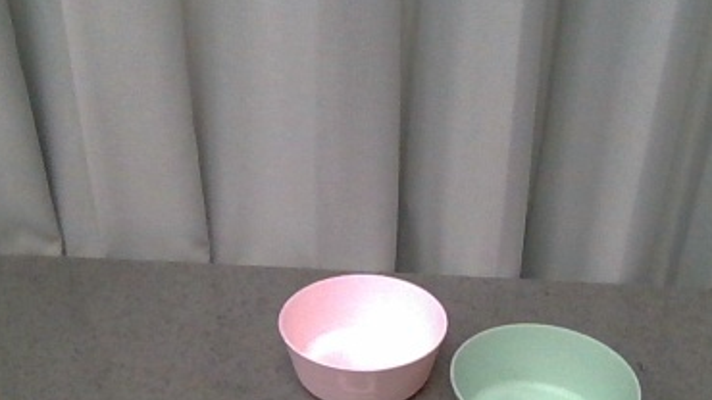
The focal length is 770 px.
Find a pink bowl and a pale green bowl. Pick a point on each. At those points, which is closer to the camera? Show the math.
Pink bowl: at (360, 333), depth ≈ 60.9 cm
Pale green bowl: at (549, 399), depth ≈ 53.9 cm
Compare the depths: 53.9 < 60.9
Answer: pale green bowl
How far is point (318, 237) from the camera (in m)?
0.695
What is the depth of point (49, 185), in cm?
71.0
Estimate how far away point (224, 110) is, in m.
0.656
